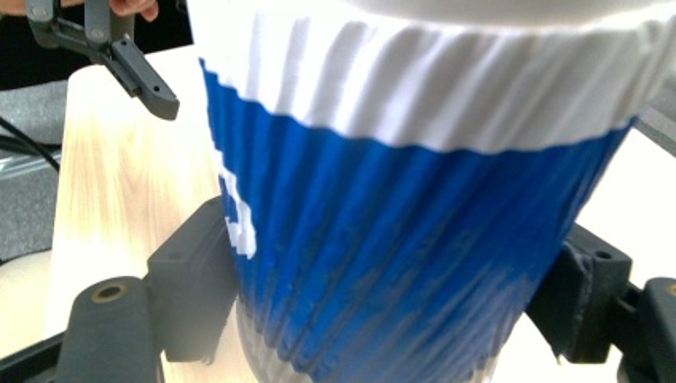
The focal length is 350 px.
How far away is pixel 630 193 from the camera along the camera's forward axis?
337mm

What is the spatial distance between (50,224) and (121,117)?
943 mm

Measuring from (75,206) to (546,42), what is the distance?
0.396 metres

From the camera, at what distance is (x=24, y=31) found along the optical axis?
3.609 feet

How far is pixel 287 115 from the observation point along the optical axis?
0.044 meters

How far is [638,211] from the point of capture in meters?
0.325

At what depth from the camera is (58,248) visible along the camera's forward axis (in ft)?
0.981

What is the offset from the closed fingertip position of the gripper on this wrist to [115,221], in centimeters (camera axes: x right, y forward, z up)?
(-21.2, 20.3, -2.1)

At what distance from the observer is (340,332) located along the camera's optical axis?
62 millimetres

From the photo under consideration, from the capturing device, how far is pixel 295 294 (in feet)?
0.199

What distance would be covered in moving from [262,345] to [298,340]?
1.3cm

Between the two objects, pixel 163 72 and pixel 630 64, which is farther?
pixel 163 72

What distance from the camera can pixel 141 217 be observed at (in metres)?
0.317

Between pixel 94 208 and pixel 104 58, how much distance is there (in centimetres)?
20.5

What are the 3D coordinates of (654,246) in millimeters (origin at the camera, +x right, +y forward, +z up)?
(280, 304, -49)

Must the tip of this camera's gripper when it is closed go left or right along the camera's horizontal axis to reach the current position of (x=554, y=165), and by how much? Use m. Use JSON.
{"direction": "right", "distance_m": 0.019}

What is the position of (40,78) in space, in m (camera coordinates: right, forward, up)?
(-1.095, 1.270, 0.413)

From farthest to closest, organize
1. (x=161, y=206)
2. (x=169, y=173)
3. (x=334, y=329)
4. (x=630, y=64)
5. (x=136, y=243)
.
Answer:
(x=169, y=173), (x=161, y=206), (x=136, y=243), (x=334, y=329), (x=630, y=64)

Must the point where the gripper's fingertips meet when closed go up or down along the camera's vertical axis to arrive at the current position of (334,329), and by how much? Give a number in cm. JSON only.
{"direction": "down", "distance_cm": 1.8}

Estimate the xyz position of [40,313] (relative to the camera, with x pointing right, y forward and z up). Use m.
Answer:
(-0.284, 0.329, -0.117)

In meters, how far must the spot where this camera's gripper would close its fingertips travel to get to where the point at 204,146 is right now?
0.307

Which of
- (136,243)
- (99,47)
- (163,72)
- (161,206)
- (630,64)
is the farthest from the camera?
(163,72)

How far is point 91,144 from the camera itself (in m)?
0.375

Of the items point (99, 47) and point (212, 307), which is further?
point (99, 47)

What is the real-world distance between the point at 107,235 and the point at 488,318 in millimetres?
337

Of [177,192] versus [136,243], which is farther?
[177,192]

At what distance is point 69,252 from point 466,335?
1.135ft
